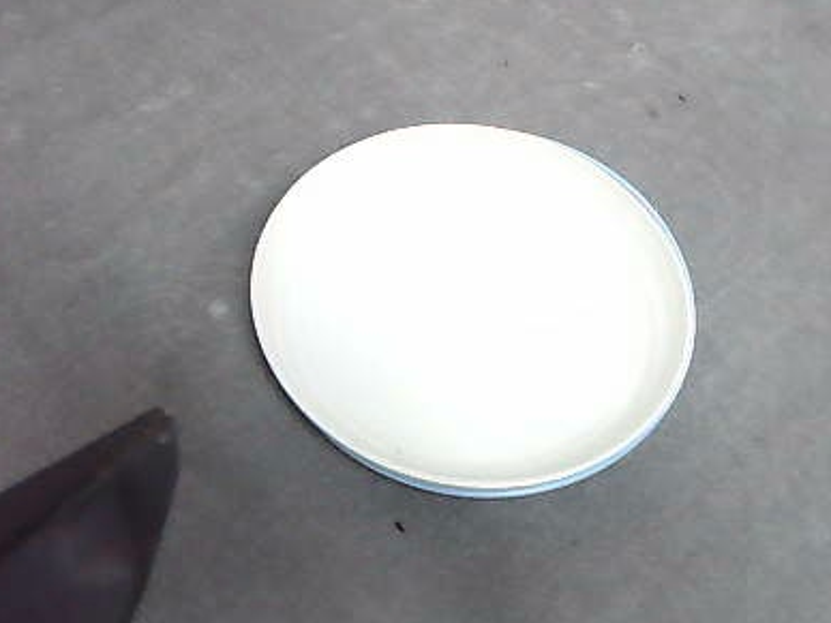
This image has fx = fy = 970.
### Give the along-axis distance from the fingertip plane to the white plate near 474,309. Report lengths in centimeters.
Roughly 32.4 cm.

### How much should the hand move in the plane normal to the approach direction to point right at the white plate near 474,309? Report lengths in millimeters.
Left 34 mm, down 148 mm.

